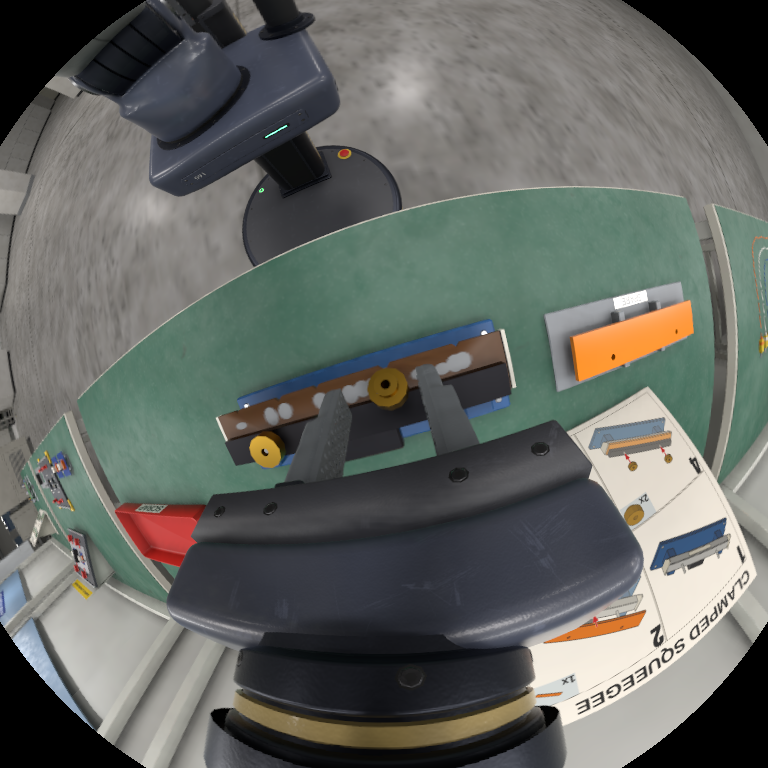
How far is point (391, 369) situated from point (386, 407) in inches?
1.04

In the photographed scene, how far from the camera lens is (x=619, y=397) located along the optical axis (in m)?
0.251

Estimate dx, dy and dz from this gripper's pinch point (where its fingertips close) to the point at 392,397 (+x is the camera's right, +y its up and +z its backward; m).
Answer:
(0.007, -0.004, -0.024)

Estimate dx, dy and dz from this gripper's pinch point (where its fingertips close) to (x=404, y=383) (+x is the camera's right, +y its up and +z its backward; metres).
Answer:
(0.015, 0.005, -0.025)

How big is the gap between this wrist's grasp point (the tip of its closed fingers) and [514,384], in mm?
109

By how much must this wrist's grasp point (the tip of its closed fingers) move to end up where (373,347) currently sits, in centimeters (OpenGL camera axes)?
(-0.9, 4.0, -10.4)

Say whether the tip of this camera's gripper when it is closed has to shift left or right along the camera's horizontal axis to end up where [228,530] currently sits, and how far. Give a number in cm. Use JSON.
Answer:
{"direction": "left", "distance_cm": 4.2}

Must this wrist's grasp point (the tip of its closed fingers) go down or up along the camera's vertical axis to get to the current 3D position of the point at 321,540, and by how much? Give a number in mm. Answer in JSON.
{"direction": "down", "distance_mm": 31}

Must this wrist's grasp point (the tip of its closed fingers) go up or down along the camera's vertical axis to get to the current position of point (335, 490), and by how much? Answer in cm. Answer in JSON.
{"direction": "down", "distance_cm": 2.2}

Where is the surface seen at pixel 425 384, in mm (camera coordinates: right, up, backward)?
(20, 0, -128)

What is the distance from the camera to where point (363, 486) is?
64mm

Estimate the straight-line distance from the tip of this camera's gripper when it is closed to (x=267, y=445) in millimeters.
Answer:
103

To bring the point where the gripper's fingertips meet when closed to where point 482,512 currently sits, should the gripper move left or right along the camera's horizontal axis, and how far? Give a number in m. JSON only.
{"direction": "right", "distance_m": 0.021}

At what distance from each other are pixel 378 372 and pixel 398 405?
2.7cm

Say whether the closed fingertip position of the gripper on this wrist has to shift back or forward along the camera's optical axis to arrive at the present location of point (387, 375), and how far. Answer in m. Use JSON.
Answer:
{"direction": "forward", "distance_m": 0.024}

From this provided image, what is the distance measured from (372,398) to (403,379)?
0.024 metres

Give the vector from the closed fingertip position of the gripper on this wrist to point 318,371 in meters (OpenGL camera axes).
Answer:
(-0.063, 0.017, -0.103)

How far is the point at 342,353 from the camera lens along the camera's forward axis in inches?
10.35

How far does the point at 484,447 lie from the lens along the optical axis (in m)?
0.063

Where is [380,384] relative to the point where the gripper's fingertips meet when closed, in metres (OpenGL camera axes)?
(-0.001, 0.005, -0.023)
